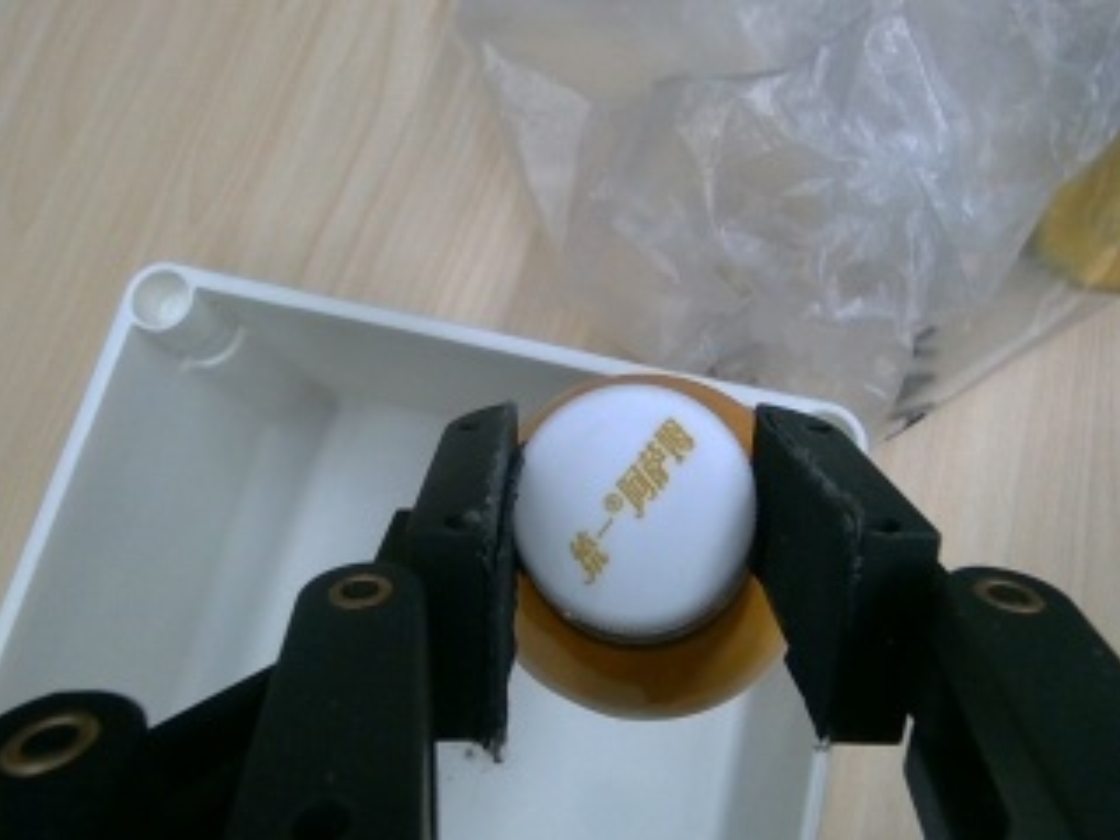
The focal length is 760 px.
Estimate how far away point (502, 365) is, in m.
0.20
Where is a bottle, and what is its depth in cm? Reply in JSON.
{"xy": [645, 624], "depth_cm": 9.2}
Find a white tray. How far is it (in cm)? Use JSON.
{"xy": [274, 397], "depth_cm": 25.5}
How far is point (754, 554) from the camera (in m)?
0.10
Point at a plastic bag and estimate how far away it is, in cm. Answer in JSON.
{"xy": [799, 159], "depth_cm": 19.0}
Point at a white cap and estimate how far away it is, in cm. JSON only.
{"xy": [635, 509], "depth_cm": 9.3}
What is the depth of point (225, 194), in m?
0.30
